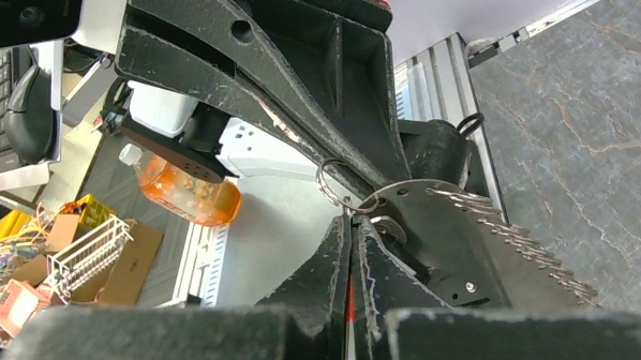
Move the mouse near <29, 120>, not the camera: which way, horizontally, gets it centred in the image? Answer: Right
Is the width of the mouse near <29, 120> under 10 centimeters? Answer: Yes
